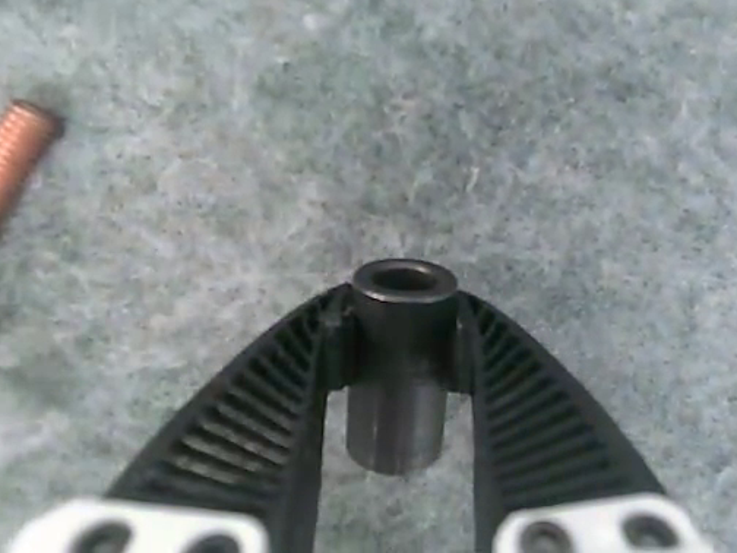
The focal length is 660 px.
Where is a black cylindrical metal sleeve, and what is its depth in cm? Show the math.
Pixel: (405, 303)
Edge pixels: (398, 473), (405, 260)
Span in pixels = sqrt((405 - 398)**2 + (473 - 260)**2) = 213 px
Actual span ~ 3.9 cm
Depth = focal length * actual span / span in pixels = 660 * 3.9 / 213 = 12.1 cm
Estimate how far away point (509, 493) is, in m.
0.081
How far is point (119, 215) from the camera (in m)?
0.132
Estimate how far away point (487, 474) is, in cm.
8.4
